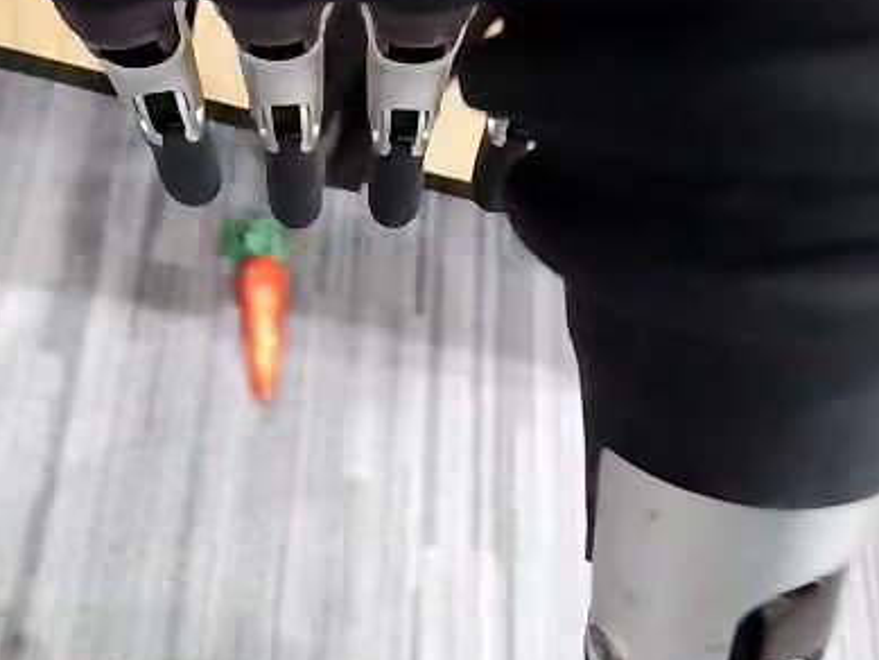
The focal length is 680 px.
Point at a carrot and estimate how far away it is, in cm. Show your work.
Pixel: (260, 283)
Endpoints: (262, 256), (262, 401)
Apparent size = 401 − 256 = 145 px
Actual size ≈ 14.5 cm
Distance from the camera = focal length × actual size ÷ apparent size = 680 × 14.5 ÷ 145 = 68.0 cm
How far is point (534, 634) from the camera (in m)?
0.695
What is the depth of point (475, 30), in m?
0.162
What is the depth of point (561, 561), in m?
0.729
